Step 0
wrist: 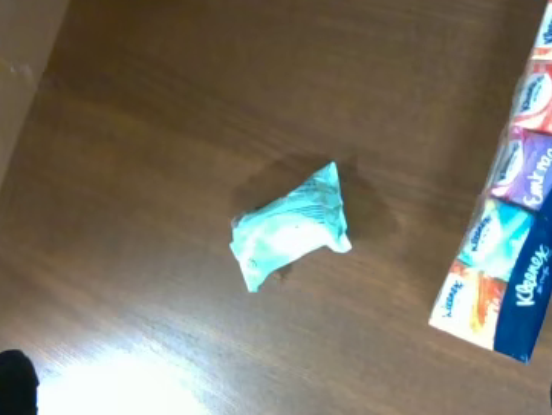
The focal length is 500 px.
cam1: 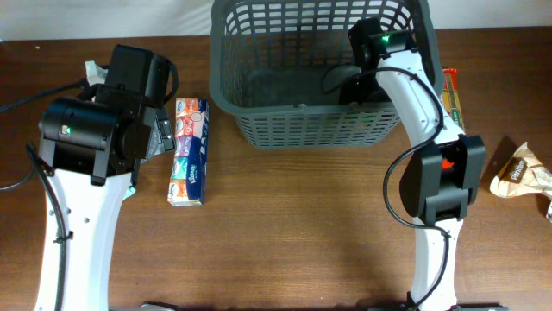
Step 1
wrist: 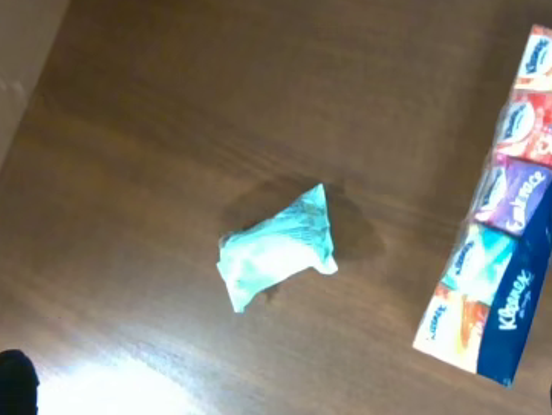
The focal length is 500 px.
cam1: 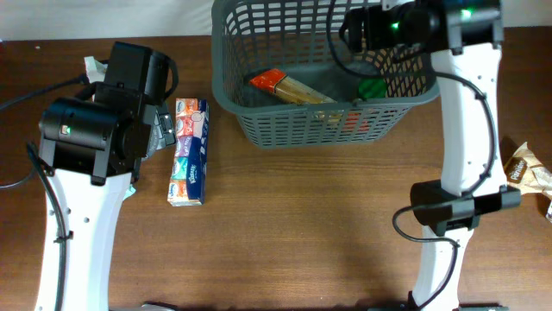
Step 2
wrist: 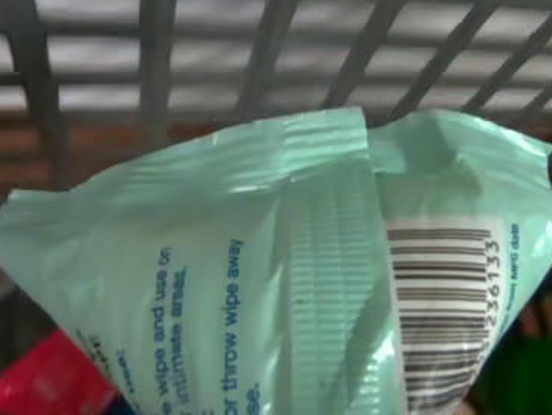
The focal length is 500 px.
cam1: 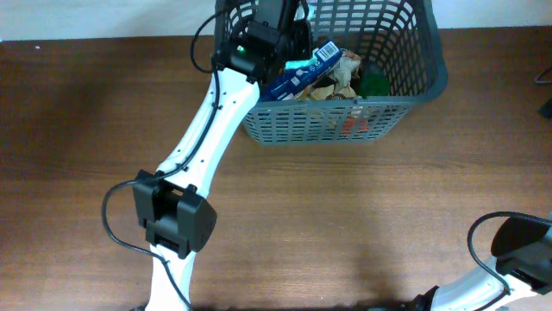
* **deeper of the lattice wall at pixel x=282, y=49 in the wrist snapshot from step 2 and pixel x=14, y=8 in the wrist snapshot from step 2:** the lattice wall at pixel x=282, y=49 in the wrist snapshot from step 2
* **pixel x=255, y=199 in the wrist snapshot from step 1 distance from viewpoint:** 0.493 metres
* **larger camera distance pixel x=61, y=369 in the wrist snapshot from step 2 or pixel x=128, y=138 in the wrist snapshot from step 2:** pixel x=61, y=369 in the wrist snapshot from step 2
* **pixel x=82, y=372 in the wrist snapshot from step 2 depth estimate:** 0.254 metres
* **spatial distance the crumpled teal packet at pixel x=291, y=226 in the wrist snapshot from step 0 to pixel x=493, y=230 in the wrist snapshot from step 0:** 0.165 metres
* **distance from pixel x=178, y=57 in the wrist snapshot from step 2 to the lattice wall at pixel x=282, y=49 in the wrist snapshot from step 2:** 0.035 metres
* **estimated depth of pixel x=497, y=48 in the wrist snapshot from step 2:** 0.188 metres
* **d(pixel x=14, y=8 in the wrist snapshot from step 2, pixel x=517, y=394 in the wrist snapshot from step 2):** 0.290 metres
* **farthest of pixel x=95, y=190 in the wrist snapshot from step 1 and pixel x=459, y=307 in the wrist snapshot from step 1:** pixel x=95, y=190 in the wrist snapshot from step 1
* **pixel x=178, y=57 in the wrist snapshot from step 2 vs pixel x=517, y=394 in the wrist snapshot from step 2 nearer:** pixel x=178, y=57 in the wrist snapshot from step 2
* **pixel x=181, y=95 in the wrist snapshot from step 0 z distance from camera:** 0.540 metres
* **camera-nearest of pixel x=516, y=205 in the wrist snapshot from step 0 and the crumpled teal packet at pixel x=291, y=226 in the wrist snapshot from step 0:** pixel x=516, y=205 in the wrist snapshot from step 0
